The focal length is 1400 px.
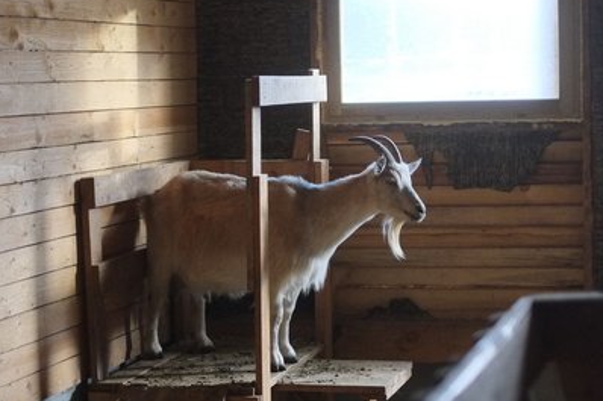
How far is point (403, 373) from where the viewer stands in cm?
641

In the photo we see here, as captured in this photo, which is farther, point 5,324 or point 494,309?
point 494,309

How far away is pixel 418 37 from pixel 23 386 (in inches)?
114

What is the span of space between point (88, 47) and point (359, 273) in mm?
2093

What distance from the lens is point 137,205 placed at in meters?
6.36

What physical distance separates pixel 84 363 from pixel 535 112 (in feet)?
8.78

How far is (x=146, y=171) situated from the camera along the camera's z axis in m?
6.33

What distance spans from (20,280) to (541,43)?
121 inches

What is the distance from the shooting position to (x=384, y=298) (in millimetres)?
7310

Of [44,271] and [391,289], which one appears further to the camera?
[391,289]

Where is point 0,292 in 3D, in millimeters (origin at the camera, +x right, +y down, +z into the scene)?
(-1140, 350, 5286)

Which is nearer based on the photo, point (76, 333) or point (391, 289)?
point (76, 333)

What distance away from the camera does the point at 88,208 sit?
231 inches

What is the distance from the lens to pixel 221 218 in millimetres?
6295

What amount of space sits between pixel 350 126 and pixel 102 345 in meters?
1.93

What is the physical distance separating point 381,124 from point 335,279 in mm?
825

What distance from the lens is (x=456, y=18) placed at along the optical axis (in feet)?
23.6

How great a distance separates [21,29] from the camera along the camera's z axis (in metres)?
5.44

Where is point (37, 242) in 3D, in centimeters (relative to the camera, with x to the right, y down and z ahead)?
(-105, 17, 553)

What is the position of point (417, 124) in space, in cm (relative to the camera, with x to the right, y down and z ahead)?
(59, -39, 719)

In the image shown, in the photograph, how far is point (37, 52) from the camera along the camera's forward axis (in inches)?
218
